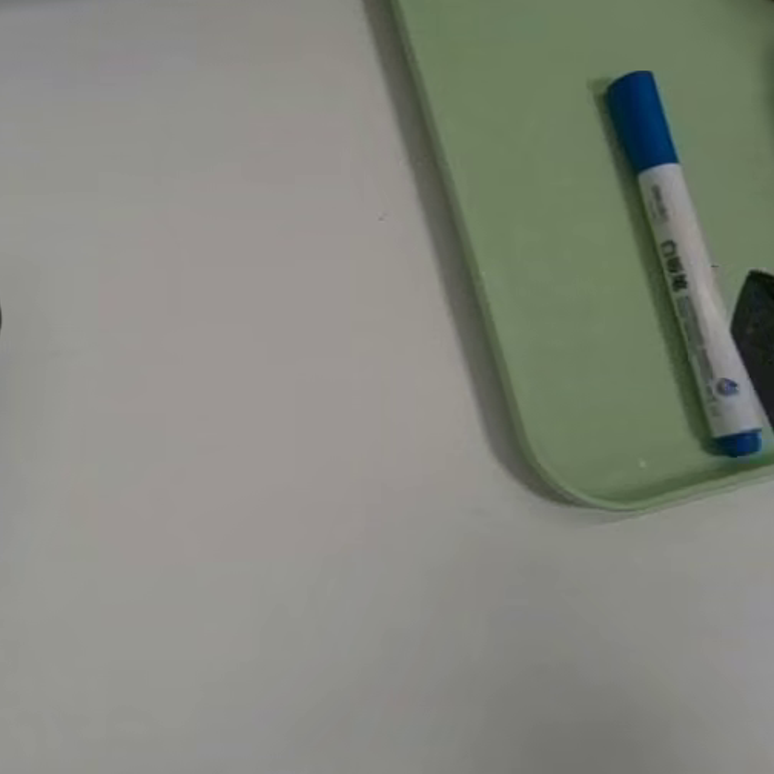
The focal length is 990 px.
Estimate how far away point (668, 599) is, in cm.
33.7
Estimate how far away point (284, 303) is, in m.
0.342
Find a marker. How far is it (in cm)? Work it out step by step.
Location: (707, 364)
Edges: (625, 75), (746, 455)
Apparent size = √((746 - 625)² + (455 - 75)²) = 399 px
True size ≈ 14.4 cm
Distance = focal length × true size / apparent size = 990 × 14.4 / 399 = 35.7 cm
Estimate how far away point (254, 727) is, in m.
0.306
